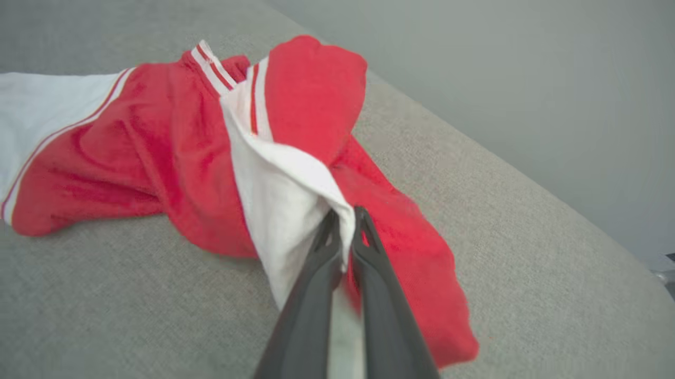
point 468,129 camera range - 19.8 inches
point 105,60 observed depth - 9.1 inches
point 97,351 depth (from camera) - 5.7 inches
